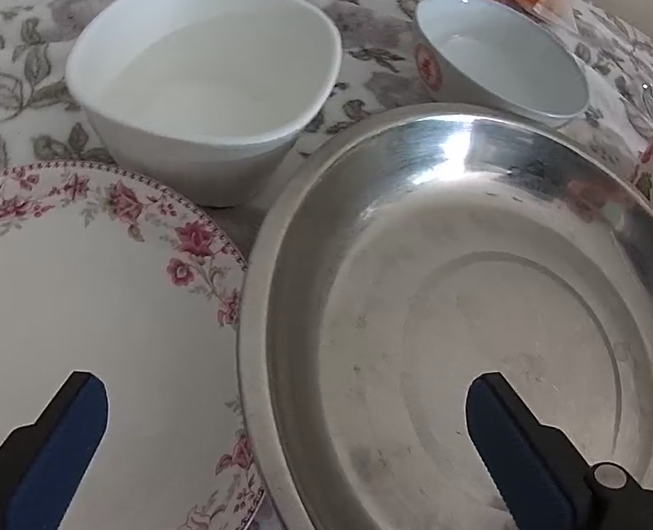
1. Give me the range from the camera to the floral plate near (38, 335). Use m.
0.163 m
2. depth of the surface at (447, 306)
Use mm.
185 mm
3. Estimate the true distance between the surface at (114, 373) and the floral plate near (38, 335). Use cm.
3.6 cm
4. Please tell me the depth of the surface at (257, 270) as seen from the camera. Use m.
0.139 m
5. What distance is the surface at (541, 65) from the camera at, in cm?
26.2 cm
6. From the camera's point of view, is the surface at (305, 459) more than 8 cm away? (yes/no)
yes
